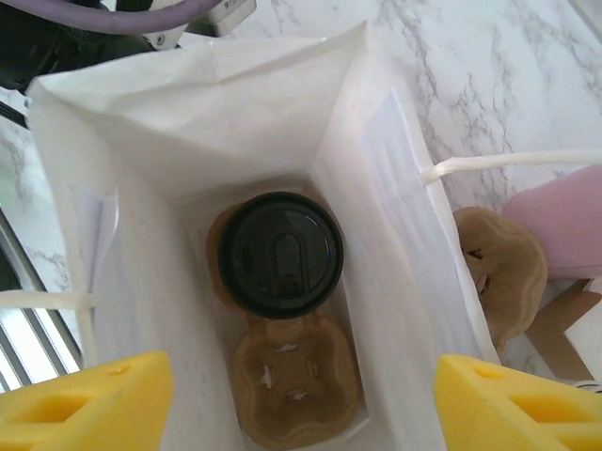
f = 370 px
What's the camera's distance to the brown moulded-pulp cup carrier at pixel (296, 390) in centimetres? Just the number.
34.7
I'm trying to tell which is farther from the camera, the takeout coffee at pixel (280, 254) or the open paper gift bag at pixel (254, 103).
takeout coffee
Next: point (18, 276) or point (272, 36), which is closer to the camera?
point (18, 276)
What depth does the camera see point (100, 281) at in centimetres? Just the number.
12.2
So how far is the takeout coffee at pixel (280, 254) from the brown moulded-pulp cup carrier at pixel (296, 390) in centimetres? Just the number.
17.0
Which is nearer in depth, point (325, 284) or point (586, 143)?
point (325, 284)
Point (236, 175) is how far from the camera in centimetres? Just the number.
24.4
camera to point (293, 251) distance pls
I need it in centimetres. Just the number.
24.7
